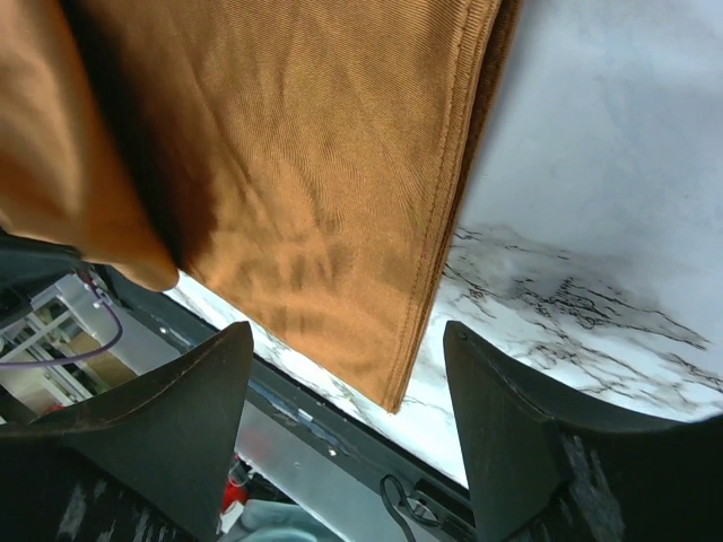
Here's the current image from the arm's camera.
- Check the distance from my fingertips to the brown napkin seen at [297, 136].
a: 7.1cm
b: 4.5cm
- a: 7.1cm
